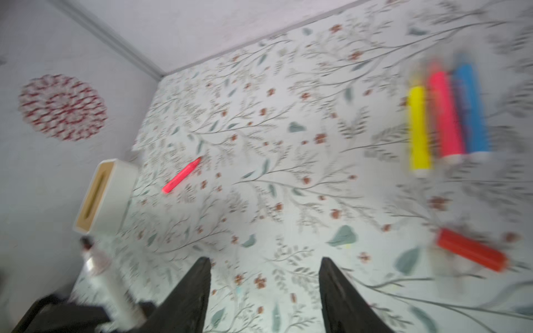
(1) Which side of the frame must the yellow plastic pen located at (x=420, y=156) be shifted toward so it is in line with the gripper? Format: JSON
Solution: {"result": "left"}
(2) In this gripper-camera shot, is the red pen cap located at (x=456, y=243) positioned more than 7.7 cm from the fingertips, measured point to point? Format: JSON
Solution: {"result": true}
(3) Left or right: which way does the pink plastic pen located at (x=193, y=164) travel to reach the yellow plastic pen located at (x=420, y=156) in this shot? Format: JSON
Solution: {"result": "right"}
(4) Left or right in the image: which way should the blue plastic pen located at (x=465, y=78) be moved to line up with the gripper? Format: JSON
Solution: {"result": "left"}
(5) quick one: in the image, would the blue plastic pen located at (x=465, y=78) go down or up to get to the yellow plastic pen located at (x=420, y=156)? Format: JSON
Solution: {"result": "down"}
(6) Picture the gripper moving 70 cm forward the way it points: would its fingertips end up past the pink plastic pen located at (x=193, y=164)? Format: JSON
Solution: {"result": true}
